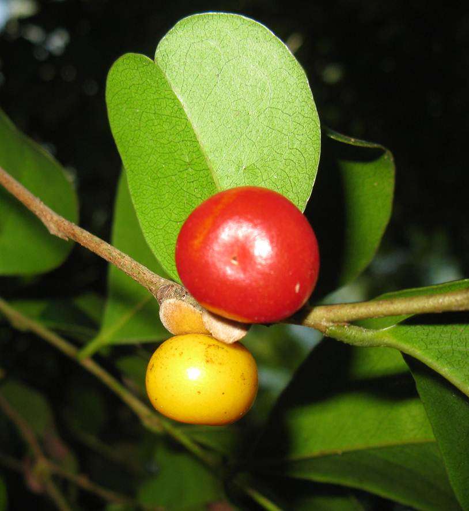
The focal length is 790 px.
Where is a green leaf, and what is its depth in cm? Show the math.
Pixel: (210, 121)
Endpoints: (133, 197), (286, 47)
Apparent size = sqrt((286 - 133)^2 + (197 - 47)^2) = 214 px
Actual size ≈ 2.1 cm
Depth = focal length * actual size / apparent size = 790 * 2.1 / 214 = 7.8 cm
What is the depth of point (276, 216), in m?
0.06
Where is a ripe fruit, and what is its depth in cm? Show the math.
Pixel: (248, 255)
Endpoints: (182, 226), (315, 284)
Apparent size = sqrt((315 - 182)^2 + (284 - 226)^2) = 145 px
Actual size ≈ 1.2 cm
Depth = focal length * actual size / apparent size = 790 * 1.2 / 145 = 6.5 cm
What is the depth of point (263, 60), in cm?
7.7
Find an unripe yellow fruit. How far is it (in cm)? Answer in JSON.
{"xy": [201, 379], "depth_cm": 6.9}
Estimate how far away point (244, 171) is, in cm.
7.8
